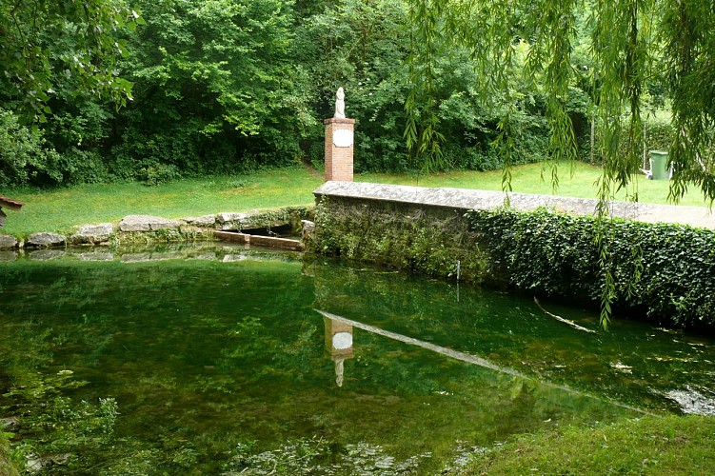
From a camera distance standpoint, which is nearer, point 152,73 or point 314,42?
point 152,73

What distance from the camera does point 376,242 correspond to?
568 inches

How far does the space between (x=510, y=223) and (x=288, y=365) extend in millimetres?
5394

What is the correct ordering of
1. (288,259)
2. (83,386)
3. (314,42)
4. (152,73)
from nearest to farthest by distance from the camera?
(83,386)
(288,259)
(152,73)
(314,42)

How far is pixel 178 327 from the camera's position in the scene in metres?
8.97

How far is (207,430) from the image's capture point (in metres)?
5.36

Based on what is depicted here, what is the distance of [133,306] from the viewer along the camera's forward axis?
1025 centimetres

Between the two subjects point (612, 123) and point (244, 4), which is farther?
point (244, 4)

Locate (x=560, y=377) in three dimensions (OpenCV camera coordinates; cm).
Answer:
(214, 147, 685)

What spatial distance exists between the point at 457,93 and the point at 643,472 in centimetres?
2214

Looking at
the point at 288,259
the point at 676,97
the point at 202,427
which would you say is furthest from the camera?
the point at 288,259

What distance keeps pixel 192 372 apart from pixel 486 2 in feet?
15.4

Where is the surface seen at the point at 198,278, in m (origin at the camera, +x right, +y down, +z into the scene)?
(-3.11, 0.79, 12.72)

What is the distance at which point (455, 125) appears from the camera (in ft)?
89.3

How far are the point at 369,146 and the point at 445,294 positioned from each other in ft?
50.8

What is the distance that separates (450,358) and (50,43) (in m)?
5.64

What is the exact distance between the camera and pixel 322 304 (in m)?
10.6

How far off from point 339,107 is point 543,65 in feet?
40.3

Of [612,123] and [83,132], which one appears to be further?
[83,132]

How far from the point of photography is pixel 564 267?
10.3 m

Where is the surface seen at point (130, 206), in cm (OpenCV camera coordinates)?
(-727, -102, 2084)

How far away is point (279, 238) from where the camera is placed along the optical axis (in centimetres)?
1775

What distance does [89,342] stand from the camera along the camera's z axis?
26.9 ft
